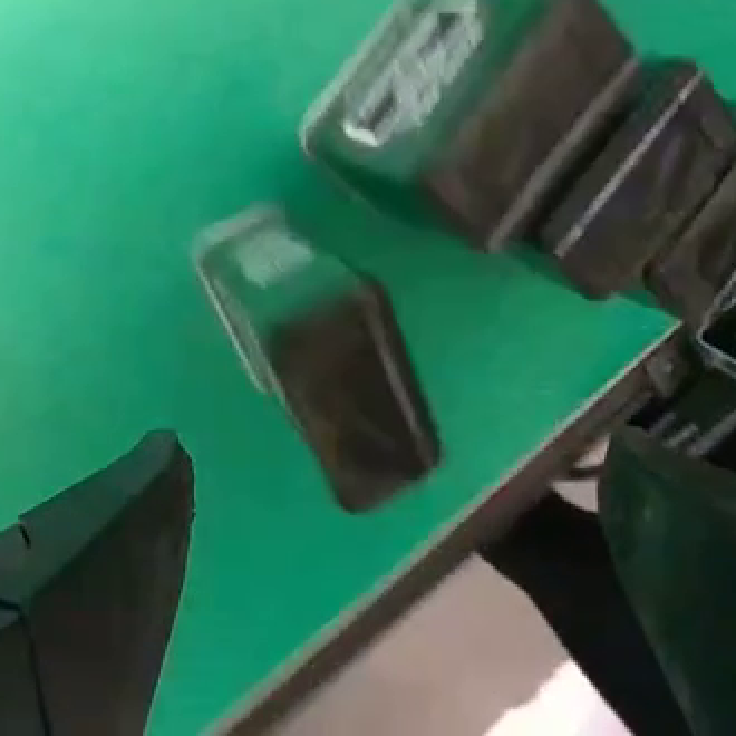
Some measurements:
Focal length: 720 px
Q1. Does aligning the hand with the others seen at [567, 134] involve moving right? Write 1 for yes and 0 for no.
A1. 1

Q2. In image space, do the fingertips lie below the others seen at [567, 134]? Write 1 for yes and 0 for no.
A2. 1.

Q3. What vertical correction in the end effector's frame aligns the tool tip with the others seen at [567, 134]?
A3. Go 4.4 centimeters up.

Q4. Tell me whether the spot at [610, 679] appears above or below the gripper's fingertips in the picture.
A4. In the picture, the spot at [610, 679] is below the gripper's fingertips.

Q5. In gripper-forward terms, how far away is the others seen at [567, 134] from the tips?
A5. The others seen at [567, 134]: 7.0 centimeters.

